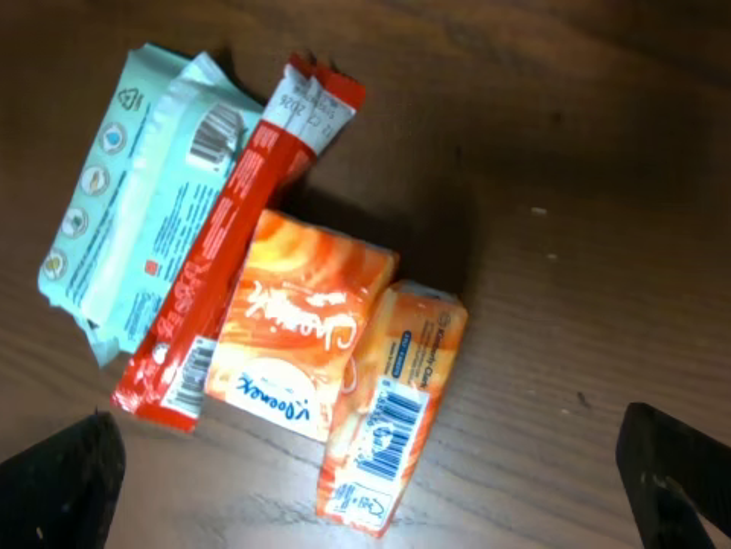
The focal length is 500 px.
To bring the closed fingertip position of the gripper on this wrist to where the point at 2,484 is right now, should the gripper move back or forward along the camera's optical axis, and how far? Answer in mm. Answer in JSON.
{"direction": "back", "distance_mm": 27}

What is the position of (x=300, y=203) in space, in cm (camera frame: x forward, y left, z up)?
(20.5, 2.7, 2.9)

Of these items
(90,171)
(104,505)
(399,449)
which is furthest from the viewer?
(90,171)

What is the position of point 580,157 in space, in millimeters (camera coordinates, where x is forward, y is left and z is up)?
(184, -80, 43)

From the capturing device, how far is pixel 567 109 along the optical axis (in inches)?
7.27

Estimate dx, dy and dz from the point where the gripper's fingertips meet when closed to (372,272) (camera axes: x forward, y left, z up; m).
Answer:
(0.078, -0.003, 0.035)

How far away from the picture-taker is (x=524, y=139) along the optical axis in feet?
0.62

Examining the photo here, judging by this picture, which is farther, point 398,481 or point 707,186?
point 707,186

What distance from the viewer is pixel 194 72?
197 mm

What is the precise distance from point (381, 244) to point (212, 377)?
83mm

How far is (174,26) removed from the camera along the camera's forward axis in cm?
21.6

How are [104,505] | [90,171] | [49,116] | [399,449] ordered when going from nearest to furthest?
[104,505] → [399,449] → [90,171] → [49,116]

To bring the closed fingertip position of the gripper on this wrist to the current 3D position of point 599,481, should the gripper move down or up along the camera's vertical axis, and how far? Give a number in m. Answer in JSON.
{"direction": "down", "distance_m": 0.042}

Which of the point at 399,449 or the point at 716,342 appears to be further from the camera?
the point at 716,342

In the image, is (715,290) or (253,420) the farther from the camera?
(253,420)

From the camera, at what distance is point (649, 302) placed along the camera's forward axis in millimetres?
180

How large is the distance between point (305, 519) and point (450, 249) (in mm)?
127

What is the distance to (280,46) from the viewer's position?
206 millimetres

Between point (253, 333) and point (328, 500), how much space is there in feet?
0.21

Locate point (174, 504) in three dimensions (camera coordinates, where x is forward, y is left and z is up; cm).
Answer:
(21.9, 8.5, -10.2)

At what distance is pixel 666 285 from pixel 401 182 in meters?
0.10

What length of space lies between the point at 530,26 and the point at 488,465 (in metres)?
0.17

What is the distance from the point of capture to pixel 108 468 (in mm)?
93

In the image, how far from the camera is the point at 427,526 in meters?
0.20

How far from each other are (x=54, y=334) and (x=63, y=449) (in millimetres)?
180

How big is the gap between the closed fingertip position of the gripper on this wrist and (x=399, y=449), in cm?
5.6

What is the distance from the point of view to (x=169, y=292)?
0.608 ft
